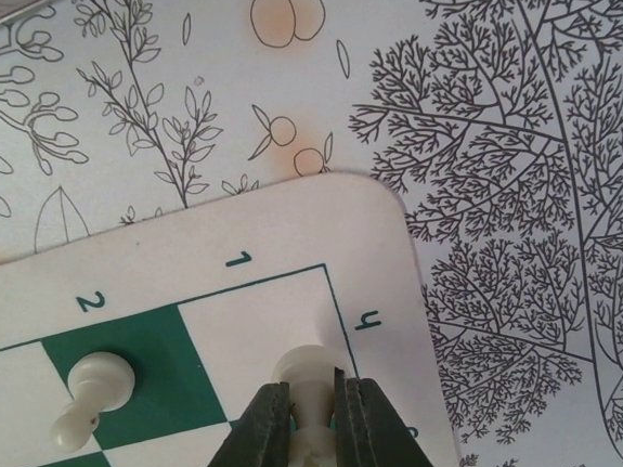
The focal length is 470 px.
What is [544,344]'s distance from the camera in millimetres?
121

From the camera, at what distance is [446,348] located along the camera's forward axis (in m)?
0.120

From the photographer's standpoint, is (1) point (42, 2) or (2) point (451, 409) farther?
(2) point (451, 409)

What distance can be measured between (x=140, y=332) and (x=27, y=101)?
5.8cm

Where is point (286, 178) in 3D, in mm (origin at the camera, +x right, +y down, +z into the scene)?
(-6, -12, 105)

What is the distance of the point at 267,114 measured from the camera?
10.0 centimetres

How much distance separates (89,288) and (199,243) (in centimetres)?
3.0

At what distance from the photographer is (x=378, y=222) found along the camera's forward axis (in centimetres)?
10.8

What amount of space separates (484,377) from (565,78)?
7.6 cm

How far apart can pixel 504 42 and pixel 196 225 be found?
0.077 meters

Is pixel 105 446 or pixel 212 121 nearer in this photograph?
pixel 212 121

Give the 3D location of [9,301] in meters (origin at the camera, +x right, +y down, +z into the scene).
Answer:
(-0.074, 0.017, 0.112)

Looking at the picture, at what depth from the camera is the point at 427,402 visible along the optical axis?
0.125 metres

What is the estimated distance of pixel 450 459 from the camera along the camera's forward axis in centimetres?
13.2

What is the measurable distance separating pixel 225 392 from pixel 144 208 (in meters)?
0.052

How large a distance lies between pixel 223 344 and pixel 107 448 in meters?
0.048

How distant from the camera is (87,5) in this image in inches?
3.65

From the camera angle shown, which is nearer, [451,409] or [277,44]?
[277,44]

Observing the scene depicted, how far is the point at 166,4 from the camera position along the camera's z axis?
93 mm

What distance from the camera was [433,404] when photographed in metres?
0.125

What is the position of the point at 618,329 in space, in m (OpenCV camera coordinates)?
(0.080, 0.025, 0.120)
